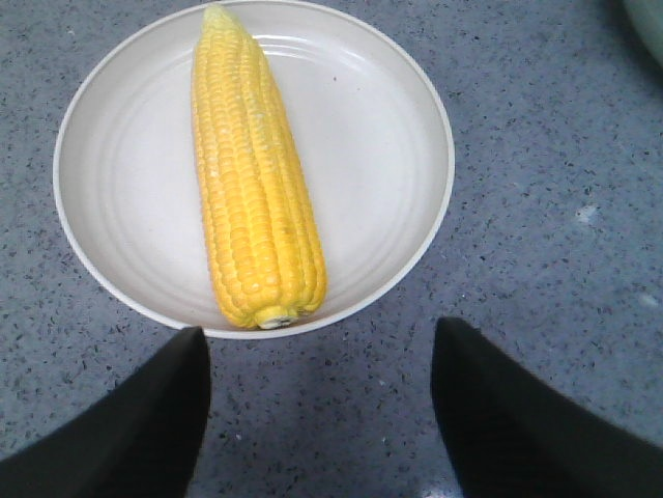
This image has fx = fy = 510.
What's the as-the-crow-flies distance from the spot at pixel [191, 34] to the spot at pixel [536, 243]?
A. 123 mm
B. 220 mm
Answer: B
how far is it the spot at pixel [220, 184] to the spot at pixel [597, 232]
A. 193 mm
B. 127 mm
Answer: A
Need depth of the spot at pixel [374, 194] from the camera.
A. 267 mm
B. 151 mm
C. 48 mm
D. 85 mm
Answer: A
